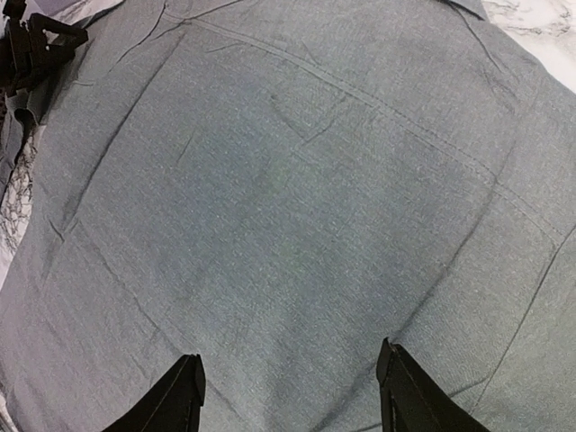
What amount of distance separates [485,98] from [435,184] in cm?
7.1

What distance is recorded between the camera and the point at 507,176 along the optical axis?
0.486 ft

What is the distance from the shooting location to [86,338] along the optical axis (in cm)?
22.3

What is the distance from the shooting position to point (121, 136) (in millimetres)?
241

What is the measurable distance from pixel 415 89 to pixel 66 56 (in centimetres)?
39.5

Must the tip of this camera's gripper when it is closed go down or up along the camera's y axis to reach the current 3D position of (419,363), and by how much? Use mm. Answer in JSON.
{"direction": "down", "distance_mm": 31}

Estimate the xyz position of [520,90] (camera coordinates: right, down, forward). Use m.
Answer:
(0.158, -0.081, 0.150)

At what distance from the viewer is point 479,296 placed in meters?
0.144

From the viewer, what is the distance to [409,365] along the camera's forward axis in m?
0.077

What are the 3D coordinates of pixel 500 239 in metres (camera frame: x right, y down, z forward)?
(0.125, 0.015, 0.145)

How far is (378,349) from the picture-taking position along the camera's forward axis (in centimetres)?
15.4

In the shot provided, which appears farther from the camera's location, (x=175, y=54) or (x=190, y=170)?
(x=175, y=54)

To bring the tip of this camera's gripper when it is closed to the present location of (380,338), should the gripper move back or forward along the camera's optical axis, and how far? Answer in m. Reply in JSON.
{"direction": "forward", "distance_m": 0.061}

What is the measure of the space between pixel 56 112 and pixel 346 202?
36.2 cm

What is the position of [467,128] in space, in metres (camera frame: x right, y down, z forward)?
(0.113, -0.052, 0.160)

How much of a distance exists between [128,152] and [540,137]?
12.01 inches

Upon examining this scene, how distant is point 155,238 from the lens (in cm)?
21.1

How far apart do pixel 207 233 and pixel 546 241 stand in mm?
213

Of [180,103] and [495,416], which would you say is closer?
[495,416]

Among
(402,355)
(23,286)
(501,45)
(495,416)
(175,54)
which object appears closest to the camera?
(402,355)

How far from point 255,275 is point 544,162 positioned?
0.638 feet

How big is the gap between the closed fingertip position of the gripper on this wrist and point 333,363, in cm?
7.9

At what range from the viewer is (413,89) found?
6.87 inches

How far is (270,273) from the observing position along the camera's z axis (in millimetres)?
181

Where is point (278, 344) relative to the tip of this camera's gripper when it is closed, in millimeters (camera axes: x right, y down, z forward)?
(-2, 25, 78)

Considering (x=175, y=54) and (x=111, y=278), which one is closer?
(x=111, y=278)

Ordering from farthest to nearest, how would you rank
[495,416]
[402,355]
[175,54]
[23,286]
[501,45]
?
[23,286] → [175,54] → [501,45] → [495,416] → [402,355]
